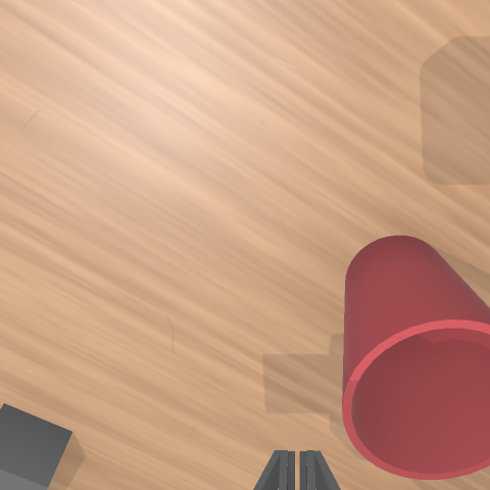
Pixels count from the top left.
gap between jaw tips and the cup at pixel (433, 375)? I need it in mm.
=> 118 mm
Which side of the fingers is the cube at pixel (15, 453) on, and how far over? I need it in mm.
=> 130 mm to the left
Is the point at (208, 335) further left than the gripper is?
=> Yes
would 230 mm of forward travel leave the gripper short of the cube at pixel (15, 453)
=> No
